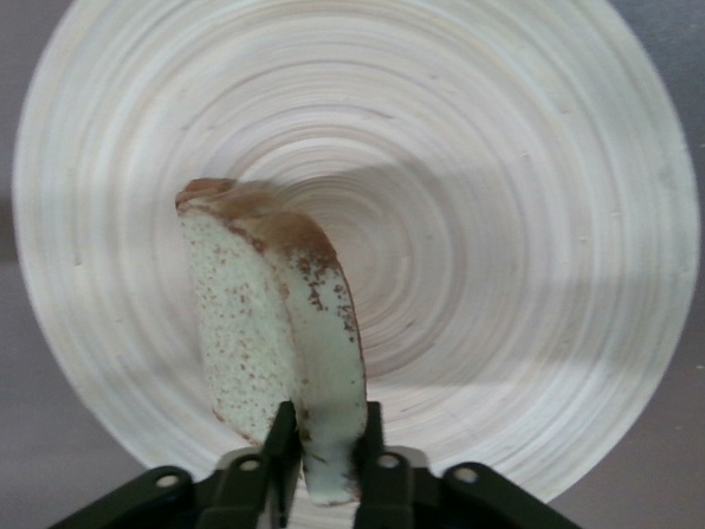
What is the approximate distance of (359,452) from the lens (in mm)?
134

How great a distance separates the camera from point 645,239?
0.182m

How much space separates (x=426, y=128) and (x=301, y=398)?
12.8 centimetres

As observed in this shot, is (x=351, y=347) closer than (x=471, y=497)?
No

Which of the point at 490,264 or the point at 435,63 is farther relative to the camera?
the point at 490,264

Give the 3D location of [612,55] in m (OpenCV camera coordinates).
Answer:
(0.093, -0.075, 0.161)

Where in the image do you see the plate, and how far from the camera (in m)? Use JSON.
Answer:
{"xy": [510, 212], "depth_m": 0.202}

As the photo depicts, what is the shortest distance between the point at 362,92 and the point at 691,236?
0.143 meters

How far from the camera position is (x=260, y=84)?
199 millimetres

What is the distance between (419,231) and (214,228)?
9.9 cm

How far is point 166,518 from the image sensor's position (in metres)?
0.104

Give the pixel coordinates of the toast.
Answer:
(273, 328)

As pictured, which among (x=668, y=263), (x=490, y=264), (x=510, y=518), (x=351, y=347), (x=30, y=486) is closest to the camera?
(x=510, y=518)

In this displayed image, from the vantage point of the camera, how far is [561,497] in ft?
0.888

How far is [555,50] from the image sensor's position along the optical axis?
16.8 centimetres

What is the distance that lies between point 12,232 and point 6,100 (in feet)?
0.248

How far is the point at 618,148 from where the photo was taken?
174 mm

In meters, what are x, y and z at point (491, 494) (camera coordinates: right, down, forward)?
(0.031, 0.052, 0.102)

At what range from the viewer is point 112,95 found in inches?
7.89
